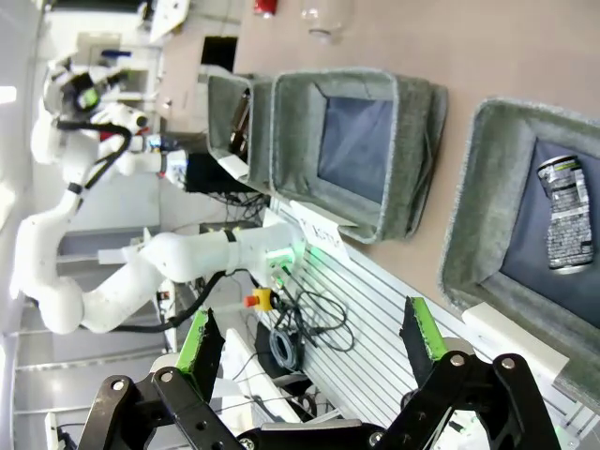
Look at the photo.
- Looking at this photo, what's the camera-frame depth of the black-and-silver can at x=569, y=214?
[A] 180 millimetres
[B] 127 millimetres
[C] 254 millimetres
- [C] 254 millimetres
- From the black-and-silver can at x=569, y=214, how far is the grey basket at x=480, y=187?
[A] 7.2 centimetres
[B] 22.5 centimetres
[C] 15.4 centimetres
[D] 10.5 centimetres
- [D] 10.5 centimetres
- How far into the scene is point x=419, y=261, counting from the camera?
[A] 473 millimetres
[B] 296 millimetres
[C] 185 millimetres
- [A] 473 millimetres
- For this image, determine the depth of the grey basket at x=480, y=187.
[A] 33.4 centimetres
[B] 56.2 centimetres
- [A] 33.4 centimetres
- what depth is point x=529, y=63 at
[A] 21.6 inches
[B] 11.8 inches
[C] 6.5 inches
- [B] 11.8 inches
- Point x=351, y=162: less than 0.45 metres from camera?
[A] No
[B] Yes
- [A] No
